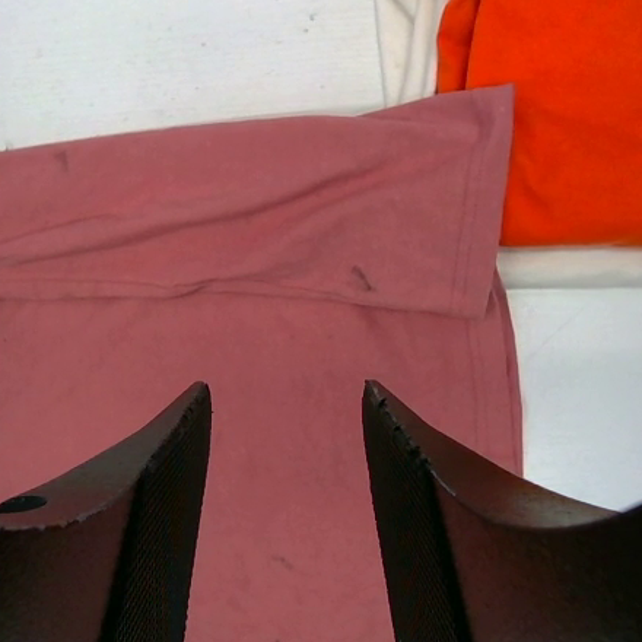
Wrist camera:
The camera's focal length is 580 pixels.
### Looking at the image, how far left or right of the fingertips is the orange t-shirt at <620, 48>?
right: 16.7 centimeters

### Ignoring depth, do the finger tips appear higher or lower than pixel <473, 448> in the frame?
higher

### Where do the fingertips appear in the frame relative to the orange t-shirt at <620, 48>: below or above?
below

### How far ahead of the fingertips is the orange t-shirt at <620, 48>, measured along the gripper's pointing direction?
20.4 centimeters

